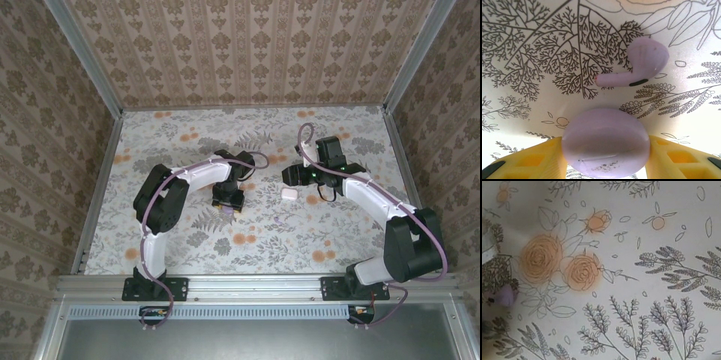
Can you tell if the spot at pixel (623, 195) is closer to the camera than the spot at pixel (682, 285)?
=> No
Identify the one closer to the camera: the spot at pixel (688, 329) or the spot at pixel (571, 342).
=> The spot at pixel (688, 329)
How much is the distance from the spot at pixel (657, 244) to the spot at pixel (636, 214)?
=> 29 millimetres
